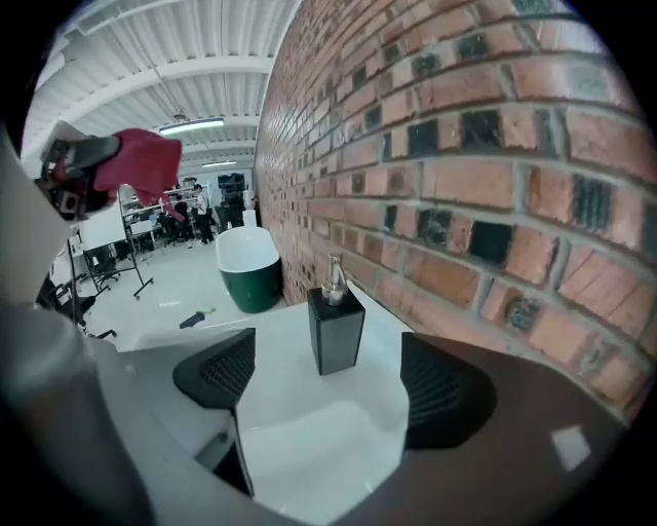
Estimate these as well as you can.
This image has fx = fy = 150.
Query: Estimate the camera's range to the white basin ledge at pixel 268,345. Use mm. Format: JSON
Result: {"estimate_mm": 272}
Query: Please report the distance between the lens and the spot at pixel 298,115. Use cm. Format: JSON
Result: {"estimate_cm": 51.6}
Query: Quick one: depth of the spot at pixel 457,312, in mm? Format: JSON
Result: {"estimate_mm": 161}
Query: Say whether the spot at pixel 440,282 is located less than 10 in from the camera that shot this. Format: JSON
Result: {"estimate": true}
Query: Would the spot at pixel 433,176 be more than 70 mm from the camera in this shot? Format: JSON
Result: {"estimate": true}
